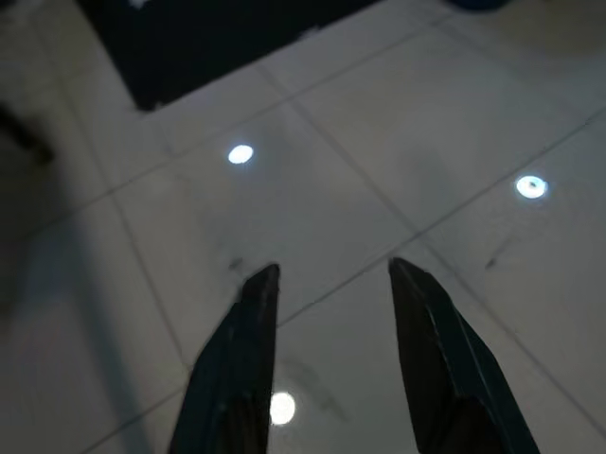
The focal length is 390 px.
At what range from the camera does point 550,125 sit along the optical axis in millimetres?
942

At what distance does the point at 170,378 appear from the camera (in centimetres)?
77.8

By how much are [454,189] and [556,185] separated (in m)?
0.221

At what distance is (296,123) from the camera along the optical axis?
104.6 centimetres

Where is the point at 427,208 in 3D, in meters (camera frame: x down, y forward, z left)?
(-0.044, 0.874, -0.271)

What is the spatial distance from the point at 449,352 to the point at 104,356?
89.7cm

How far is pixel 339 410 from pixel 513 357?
33.1 centimetres

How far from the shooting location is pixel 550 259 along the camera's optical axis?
2.617 feet

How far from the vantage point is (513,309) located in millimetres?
756

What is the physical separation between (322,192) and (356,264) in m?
0.199

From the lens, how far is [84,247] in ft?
3.052

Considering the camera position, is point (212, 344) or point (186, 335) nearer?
point (212, 344)

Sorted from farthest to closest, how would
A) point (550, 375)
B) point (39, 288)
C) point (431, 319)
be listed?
point (39, 288) → point (550, 375) → point (431, 319)

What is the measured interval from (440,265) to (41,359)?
864 mm

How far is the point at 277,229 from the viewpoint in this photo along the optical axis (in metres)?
0.887

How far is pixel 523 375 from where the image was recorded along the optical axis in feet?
2.259

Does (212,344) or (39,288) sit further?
(39,288)

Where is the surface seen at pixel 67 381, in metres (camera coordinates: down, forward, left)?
(0.317, 0.804, 0.493)

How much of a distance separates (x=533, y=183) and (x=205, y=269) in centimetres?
75.7

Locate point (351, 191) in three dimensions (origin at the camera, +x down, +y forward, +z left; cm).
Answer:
(-8.6, 91.6, -10.6)

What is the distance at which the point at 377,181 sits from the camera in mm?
923

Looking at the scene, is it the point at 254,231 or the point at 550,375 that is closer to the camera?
the point at 550,375

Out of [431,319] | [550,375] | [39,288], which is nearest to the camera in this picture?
[431,319]
